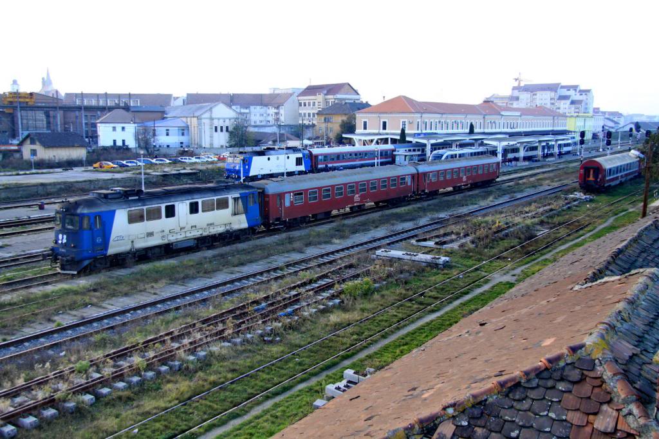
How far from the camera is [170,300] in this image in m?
18.2

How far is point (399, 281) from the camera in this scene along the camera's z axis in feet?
68.0

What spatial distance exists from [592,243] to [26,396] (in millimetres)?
15124

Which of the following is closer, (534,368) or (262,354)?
(534,368)

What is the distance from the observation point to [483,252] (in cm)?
2556

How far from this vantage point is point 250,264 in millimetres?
23172

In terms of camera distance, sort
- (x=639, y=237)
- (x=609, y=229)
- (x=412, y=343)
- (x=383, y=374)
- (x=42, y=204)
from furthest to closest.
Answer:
1. (x=42, y=204)
2. (x=609, y=229)
3. (x=412, y=343)
4. (x=639, y=237)
5. (x=383, y=374)

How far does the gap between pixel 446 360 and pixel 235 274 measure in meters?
15.1

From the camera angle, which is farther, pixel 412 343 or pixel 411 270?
pixel 411 270

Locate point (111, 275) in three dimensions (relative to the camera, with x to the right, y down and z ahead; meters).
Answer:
(-8.60, 2.20, 21.47)

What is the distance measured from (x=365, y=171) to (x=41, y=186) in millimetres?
27998

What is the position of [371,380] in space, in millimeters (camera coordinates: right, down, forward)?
(650, 2515, 8523)

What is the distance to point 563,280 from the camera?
10938 millimetres

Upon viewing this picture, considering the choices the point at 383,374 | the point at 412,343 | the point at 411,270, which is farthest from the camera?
the point at 411,270

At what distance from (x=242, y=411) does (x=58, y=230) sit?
44.8ft

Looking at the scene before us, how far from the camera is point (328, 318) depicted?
54.8 feet

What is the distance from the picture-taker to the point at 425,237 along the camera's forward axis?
27969 mm

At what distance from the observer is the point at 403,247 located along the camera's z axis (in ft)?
86.1

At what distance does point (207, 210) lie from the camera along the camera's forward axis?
25.3 m

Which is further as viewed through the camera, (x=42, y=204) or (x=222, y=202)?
(x=42, y=204)

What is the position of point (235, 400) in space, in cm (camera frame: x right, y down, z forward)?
(-207, 396, 1192)

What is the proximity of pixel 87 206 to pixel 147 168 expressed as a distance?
4071 cm

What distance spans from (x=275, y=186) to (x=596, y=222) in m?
20.1
